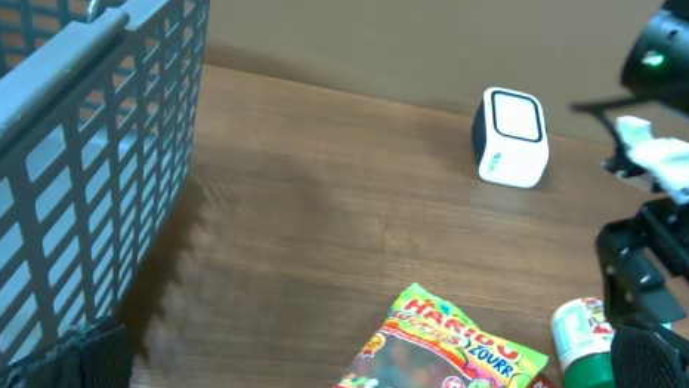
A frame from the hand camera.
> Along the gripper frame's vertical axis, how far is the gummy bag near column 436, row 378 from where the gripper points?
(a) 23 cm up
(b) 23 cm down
b
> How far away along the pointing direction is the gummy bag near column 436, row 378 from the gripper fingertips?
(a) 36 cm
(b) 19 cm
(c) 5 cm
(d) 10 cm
b
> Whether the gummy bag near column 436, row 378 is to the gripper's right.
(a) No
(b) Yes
b
